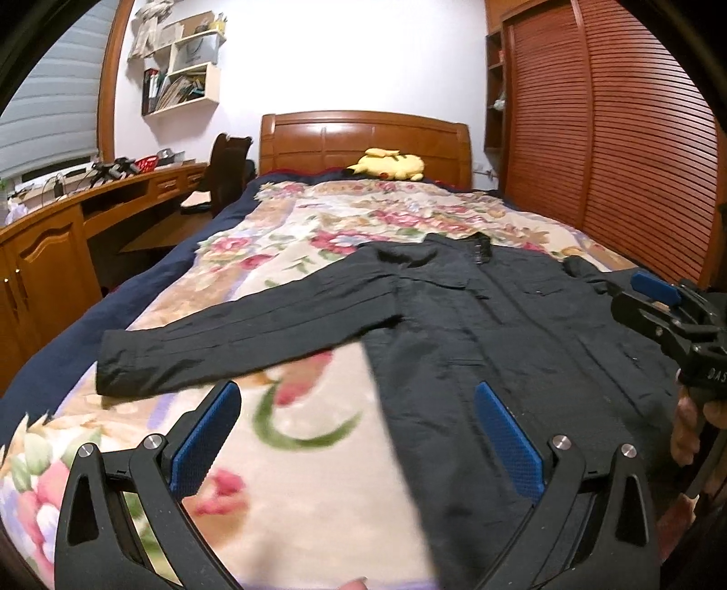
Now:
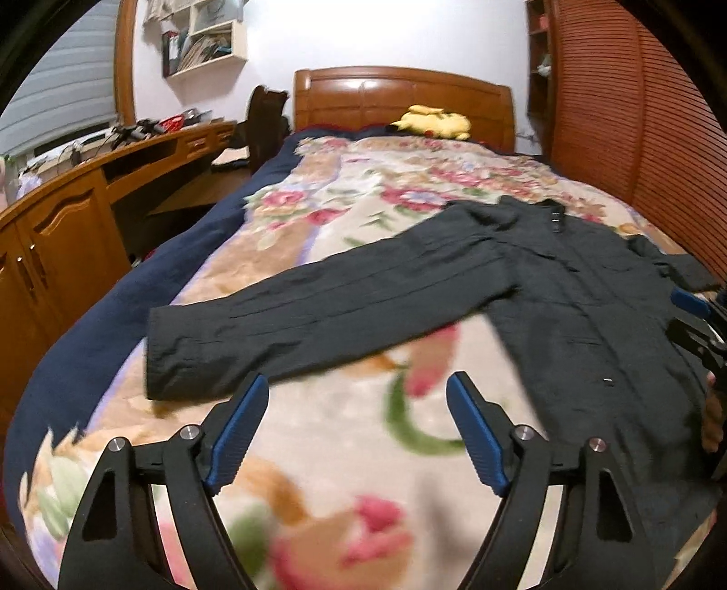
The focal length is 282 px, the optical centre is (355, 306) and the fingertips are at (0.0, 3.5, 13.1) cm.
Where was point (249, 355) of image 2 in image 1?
[166, 366]
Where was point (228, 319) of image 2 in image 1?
[158, 342]
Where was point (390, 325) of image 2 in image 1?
[272, 350]
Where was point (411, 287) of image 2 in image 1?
[299, 320]
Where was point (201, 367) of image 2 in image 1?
[133, 373]
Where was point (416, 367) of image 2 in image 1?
[286, 383]
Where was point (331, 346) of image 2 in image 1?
[223, 364]
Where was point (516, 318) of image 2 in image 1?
[389, 345]
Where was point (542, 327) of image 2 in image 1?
[418, 352]
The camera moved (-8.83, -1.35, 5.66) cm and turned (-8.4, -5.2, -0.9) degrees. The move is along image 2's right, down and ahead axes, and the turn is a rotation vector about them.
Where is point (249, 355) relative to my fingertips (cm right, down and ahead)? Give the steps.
Match in image 1: (166, 366)
Lens distortion: too large to triangulate
Estimated depth: about 19.1 cm
Right of the camera: about -7.6 cm
Down from the camera: about 3.5 cm
From the fingertips = (right, down, depth) - fingertips = (-7.6, 3.5, 19.1) - (0.0, 3.5, 13.1) = (-7.6, 0.0, 6.0) cm
Between the fingers? no
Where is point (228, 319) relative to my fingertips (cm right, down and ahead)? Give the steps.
Match in image 1: (158, 342)
Lens distortion: too large to triangulate
Estimated depth: about 21.6 cm
Right of the camera: about -10.5 cm
Down from the camera: about 1.1 cm
From the fingertips = (right, down, depth) - fingertips = (-10.5, 1.1, 21.6) - (0.0, 3.5, 13.1) = (-10.5, -2.4, 8.5) cm
Between the fingers? no
